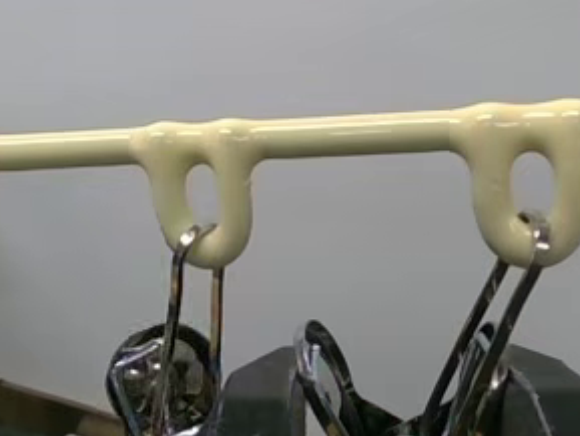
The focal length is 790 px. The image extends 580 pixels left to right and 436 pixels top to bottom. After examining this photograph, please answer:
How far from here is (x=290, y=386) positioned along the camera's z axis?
8.5 cm

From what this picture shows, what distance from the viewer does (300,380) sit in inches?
3.48

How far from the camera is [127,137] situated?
0.109 meters

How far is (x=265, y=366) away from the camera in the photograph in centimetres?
8.8

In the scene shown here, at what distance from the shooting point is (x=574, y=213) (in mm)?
94

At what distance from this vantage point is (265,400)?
0.081 m

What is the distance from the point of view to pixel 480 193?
0.314ft

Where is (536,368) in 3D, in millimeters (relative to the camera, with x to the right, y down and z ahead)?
(27, 16, 84)

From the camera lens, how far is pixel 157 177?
108 millimetres

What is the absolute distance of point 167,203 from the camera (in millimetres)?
109
